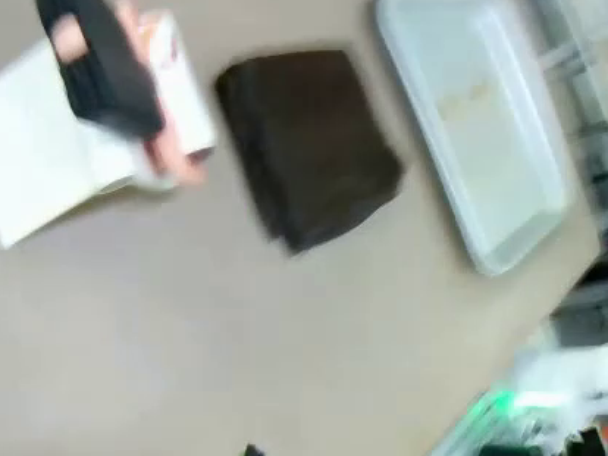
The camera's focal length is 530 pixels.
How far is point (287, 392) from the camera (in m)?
0.43
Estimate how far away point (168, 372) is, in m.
0.36
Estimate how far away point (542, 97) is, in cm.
82.6
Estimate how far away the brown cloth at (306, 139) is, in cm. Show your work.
Real size ≈ 17.6 cm
Endpoints: (266, 56), (349, 230)
Size in the image = √((349 - 266)² + (230 - 56)²) = 193 px
Distance from the camera = focal length · real size / size in the image = 530 · 17.6 / 193 = 48.3 cm
